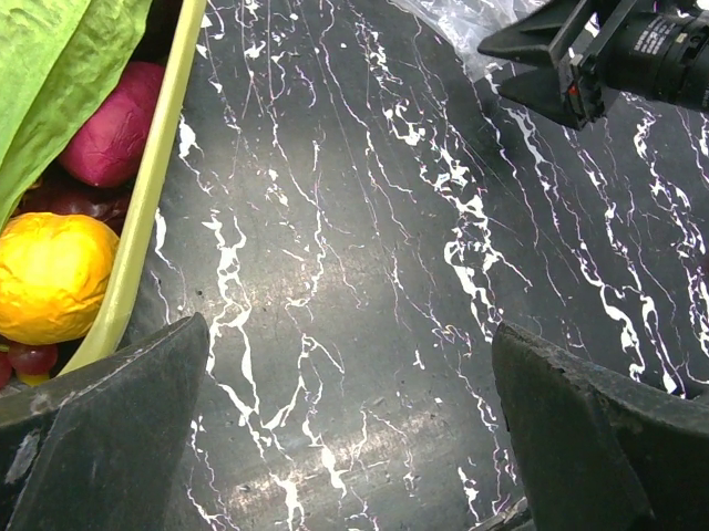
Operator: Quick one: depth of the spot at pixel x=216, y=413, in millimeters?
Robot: ~317 millimeters
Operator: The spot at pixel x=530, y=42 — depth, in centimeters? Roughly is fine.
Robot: ~38 centimeters
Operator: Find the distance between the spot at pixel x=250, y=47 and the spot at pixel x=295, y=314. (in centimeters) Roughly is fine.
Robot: ~23 centimeters
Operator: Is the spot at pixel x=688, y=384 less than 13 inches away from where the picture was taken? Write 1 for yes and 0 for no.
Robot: 0
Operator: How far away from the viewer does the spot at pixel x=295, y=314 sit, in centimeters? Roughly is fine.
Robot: ~35 centimeters
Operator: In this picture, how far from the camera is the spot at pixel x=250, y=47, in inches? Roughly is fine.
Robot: ~16 inches
